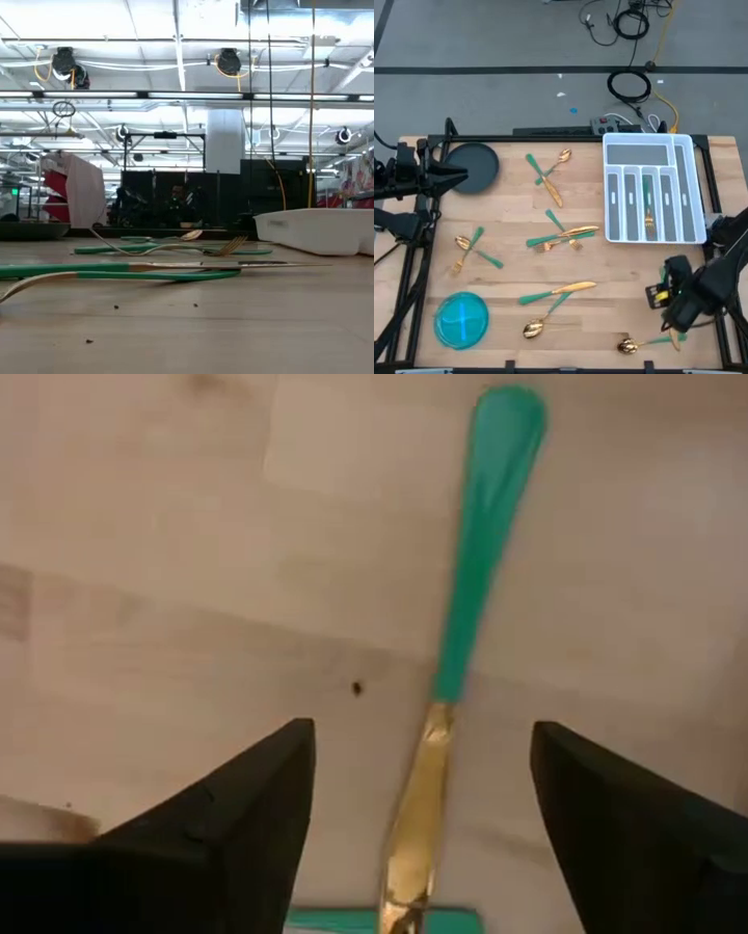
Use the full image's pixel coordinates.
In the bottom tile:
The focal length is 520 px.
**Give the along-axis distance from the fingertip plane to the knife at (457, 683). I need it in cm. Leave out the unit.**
6.6

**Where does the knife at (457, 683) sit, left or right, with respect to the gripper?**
right

